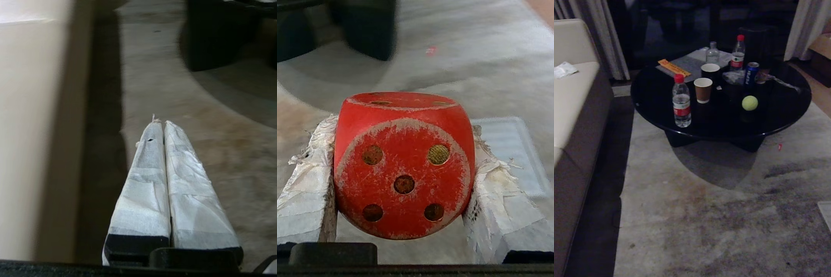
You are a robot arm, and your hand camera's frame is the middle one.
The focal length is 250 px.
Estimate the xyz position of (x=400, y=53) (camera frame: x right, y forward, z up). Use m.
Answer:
(-0.068, 1.060, 0.362)

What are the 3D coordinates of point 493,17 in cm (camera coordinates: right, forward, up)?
(35.0, 120.2, 55.6)

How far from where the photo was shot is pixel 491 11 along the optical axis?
48.33 inches

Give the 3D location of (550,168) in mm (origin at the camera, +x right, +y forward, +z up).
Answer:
(394, 798, -89)

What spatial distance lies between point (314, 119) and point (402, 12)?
708mm

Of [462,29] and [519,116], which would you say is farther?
[462,29]

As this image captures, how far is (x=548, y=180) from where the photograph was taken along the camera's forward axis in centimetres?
77.5

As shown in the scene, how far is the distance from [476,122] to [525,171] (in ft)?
0.693

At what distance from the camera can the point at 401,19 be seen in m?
1.169

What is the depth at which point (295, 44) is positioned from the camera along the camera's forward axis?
3.297 ft

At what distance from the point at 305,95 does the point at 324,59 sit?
21.1cm

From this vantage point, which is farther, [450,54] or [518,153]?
[450,54]

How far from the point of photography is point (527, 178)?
0.776m

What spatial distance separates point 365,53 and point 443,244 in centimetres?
79.8

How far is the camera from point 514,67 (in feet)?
3.364

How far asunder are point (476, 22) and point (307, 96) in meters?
0.828

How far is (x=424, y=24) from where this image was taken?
116.9cm

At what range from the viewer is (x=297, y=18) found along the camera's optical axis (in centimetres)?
91.4

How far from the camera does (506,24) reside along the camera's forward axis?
1174mm

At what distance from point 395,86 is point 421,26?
389mm

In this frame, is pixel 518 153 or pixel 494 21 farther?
pixel 494 21
